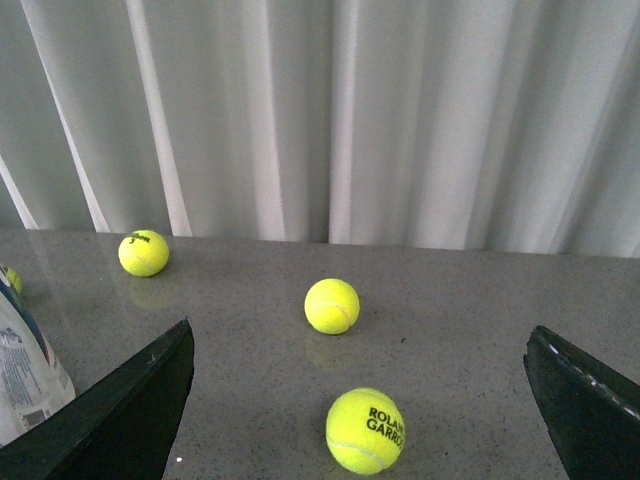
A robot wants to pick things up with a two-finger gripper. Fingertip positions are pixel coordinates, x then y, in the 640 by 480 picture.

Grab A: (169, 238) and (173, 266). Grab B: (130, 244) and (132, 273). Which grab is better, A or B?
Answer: B

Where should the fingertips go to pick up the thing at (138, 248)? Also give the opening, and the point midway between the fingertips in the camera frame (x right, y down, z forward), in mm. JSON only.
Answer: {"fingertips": [[113, 260], [172, 254]], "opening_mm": 81, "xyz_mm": [-258, 18, 578]}

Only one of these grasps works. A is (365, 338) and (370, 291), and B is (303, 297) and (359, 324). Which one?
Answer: B

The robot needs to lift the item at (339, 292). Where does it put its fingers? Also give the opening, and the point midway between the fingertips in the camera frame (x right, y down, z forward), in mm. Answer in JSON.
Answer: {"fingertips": [[298, 310], [366, 308]], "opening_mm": 83, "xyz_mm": [15, 79, 487]}

